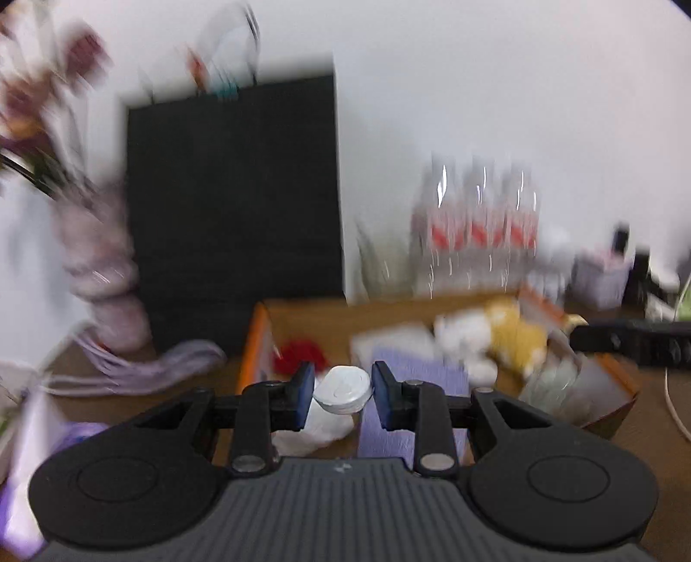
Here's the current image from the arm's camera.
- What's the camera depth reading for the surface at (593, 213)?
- 45.3 centimeters
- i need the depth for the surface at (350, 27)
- 32.2 centimeters
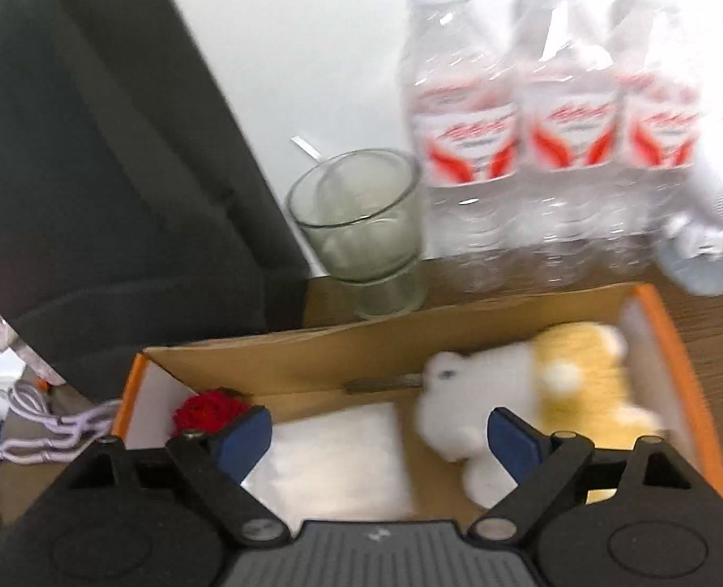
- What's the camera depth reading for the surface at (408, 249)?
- 25.5 centimeters
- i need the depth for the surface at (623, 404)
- 16.2 centimeters
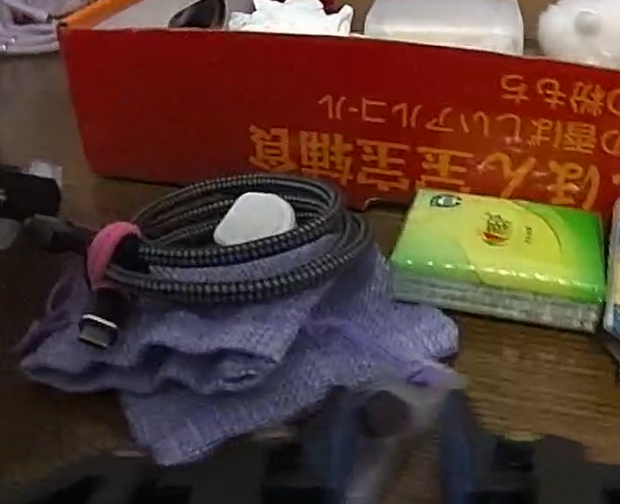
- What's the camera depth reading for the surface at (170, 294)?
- 17.9 centimeters
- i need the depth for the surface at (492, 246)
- 19.7 centimeters
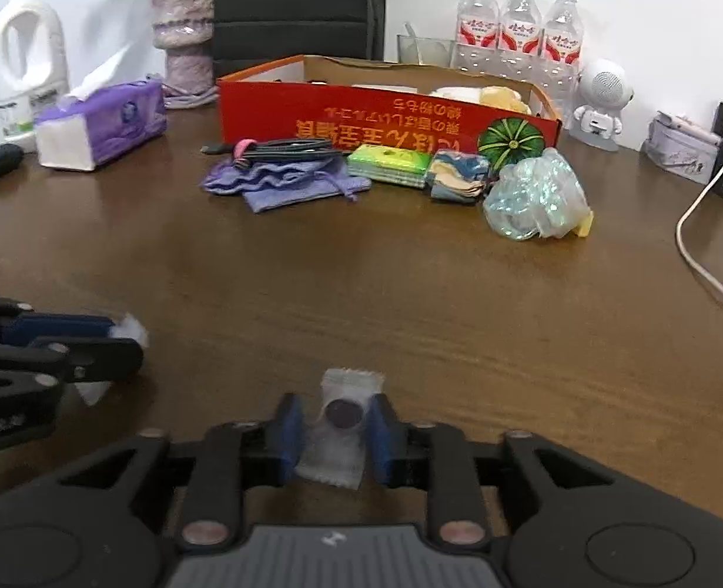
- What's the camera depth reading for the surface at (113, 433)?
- 15.1 centimeters
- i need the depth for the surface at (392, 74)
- 52.9 centimeters
